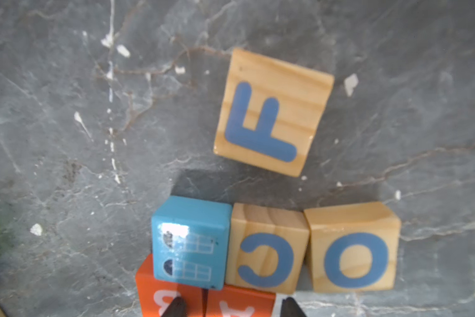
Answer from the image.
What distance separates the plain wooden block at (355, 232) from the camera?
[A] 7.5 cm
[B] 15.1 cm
[A]
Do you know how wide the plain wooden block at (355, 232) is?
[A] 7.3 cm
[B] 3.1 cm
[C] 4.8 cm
[B]
